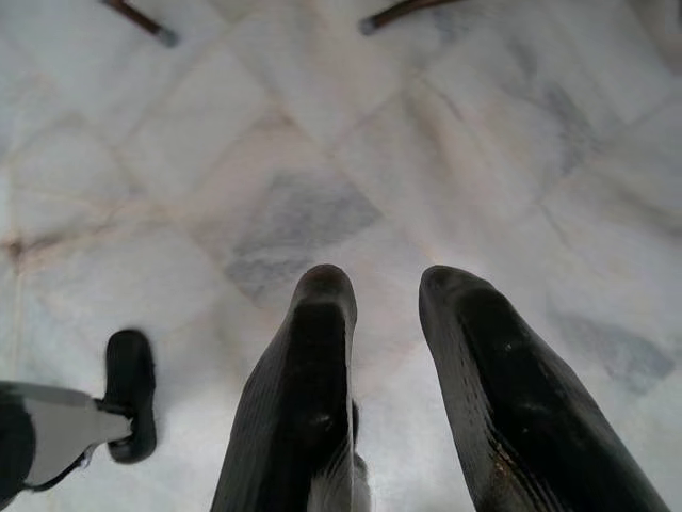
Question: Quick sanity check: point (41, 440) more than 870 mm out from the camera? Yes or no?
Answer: No.

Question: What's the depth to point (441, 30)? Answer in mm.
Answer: Roughly 754 mm from the viewpoint.

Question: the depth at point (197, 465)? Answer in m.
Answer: It's about 0.655 m away.

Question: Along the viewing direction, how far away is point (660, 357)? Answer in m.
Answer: Approximately 0.666 m.

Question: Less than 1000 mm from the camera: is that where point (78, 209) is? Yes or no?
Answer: Yes.

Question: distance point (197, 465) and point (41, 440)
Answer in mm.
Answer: Somewhere around 310 mm.

